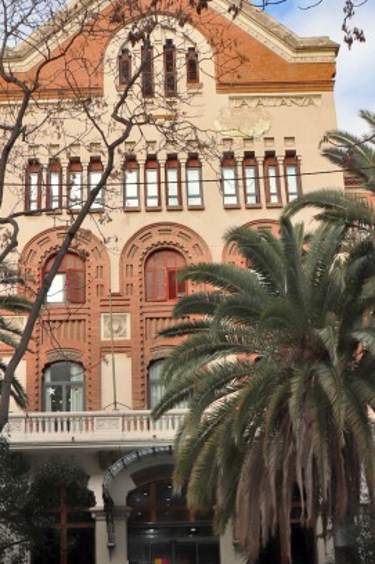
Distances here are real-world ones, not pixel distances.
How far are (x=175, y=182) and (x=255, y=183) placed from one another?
3.06 m

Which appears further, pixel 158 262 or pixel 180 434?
pixel 158 262

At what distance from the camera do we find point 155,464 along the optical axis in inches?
1195

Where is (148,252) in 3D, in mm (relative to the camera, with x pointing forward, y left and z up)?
(34167, 1343, 1000)

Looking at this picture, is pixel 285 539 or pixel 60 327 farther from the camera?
pixel 60 327

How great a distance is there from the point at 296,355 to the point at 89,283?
549 inches

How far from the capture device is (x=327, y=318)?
808 inches

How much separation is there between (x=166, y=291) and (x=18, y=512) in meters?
10.8

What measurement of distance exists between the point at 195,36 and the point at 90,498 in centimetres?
1612

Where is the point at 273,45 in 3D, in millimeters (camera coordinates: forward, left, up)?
(36489, -3081, 8553)

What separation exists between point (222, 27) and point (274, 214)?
6527 mm

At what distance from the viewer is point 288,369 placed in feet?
67.8

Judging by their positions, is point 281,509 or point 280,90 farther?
point 280,90

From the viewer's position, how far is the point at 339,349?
2091cm

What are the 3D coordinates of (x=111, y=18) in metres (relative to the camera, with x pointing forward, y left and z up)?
(10.77, 0.83, 2.84)

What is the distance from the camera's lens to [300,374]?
64.7 ft

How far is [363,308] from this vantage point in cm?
2140

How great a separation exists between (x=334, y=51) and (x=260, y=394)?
19542mm

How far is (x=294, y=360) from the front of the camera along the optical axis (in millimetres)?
20992

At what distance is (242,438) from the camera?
70.3 feet

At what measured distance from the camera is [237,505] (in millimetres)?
20409
